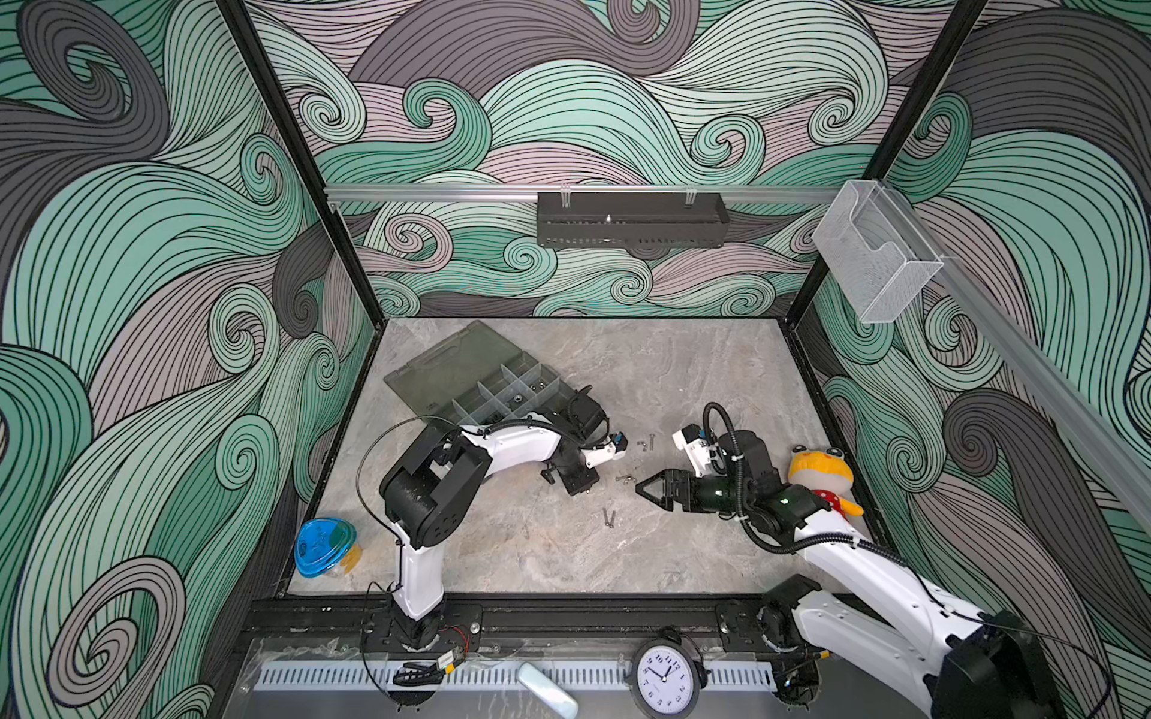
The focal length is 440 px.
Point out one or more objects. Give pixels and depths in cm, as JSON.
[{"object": "blue lid fruit cup", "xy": [325, 546], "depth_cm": 74.2}]
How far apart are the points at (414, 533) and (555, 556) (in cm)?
41.1
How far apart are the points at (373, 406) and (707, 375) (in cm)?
83.0
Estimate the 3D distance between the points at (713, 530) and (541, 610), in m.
0.364
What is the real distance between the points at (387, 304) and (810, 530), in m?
1.131
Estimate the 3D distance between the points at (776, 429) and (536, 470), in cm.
56.4
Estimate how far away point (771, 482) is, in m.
0.640
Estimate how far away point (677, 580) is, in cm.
80.5
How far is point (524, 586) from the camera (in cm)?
79.8
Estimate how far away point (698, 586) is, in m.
0.797
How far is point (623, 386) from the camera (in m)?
1.090
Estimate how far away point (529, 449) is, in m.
0.628
